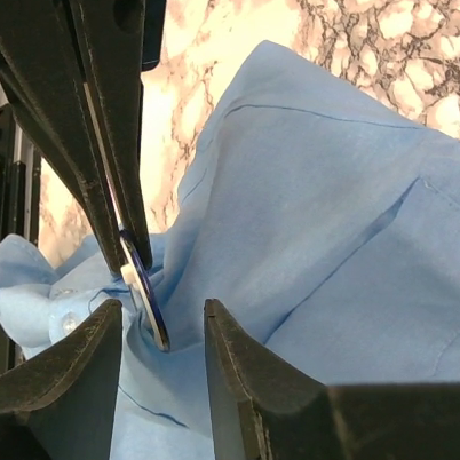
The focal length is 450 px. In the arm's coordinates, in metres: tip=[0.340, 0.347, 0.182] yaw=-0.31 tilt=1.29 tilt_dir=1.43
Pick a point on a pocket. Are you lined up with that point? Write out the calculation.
Pocket: at (374, 325)
Spot straight below the gripper: (162, 310)
Offset right in the picture: about 0.055 m
Offset up in the picture: about 0.001 m
Picture right, in the arm's axes = (cos(yaw), sin(yaw)) = (cos(-0.31), sin(-0.31)) = (0.952, -0.305)
Picture up, in the arm's axes = (-sin(yaw), cos(yaw)) = (0.305, 0.952)
Move = offset right * picture right + offset up * picture up = 0.055 * (0.952, -0.305) + 0.001 * (0.305, 0.952) = (0.053, -0.016) m
Goal = tip + move = (0.340, 0.347) + (0.053, -0.016) = (0.393, 0.331) m
Distance to move = sqrt(0.053^2 + (-0.016)^2) = 0.055 m
Lined up (within 0.02 m)? 0.055 >= 0.02, so no
